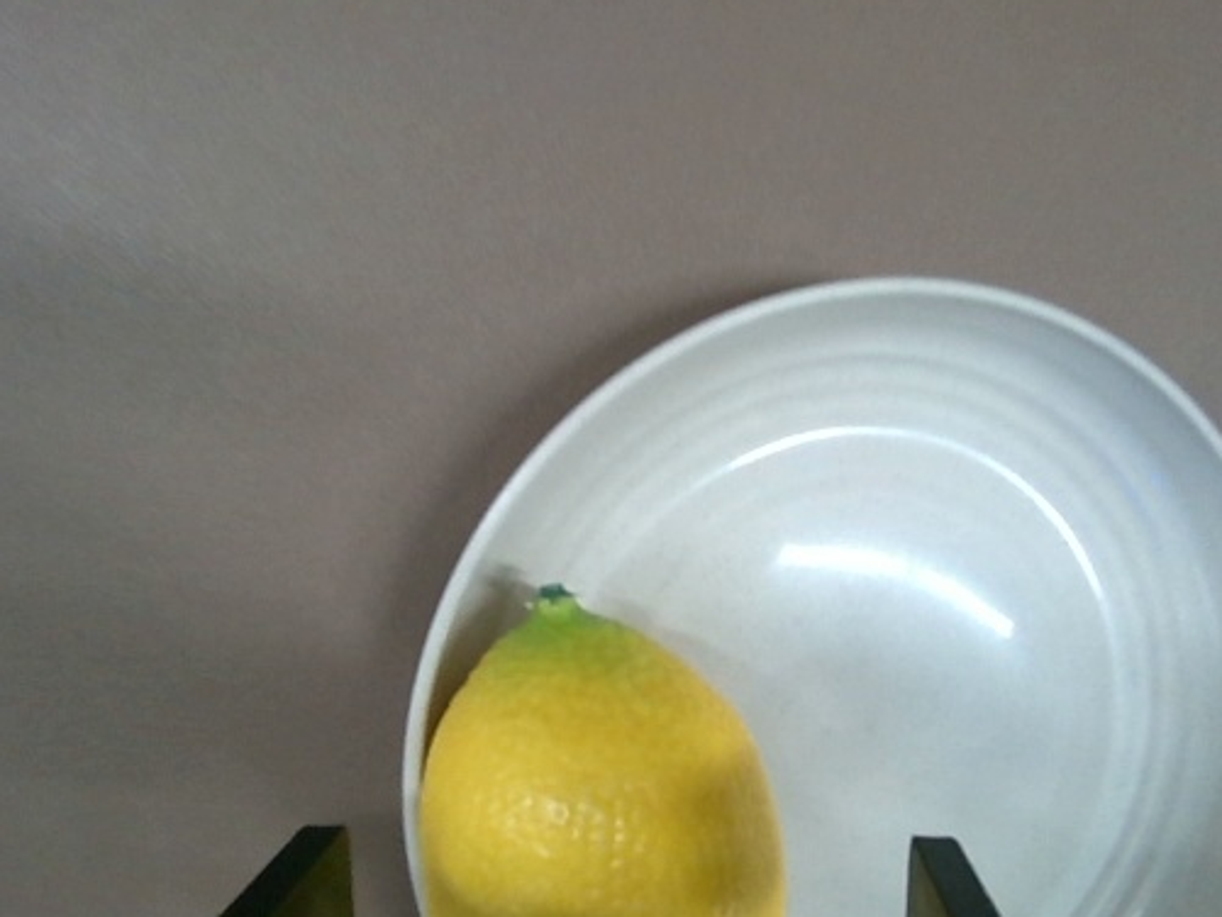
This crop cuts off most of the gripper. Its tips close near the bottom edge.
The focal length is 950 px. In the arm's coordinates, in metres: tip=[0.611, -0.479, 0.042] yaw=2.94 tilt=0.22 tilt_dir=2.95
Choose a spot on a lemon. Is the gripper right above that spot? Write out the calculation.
Lemon: at (603, 867)
Spot straight below the gripper: (631, 880)
Error right in the image ≈ -0.007 m
Error up in the image ≈ 0.011 m
Image right, in the arm's axes = (cos(yaw), sin(yaw)) = (cos(2.94), sin(2.94)) = (-0.980, 0.200)
Image up, in the arm's axes = (-sin(yaw), cos(yaw)) = (-0.200, -0.980)
Move = error right × image right + error up × image up = -0.007 × (-0.980, 0.200) + 0.011 × (-0.200, -0.980) = (0.005, -0.012) m
New position = tip + move = (0.611, -0.479) + (0.005, -0.012) = (0.616, -0.491) m
Distance to move = √(0.005² + (-0.012)²) = 0.013 m
Lined up (within 0.02 m)? 0.013 < 0.02, so yes
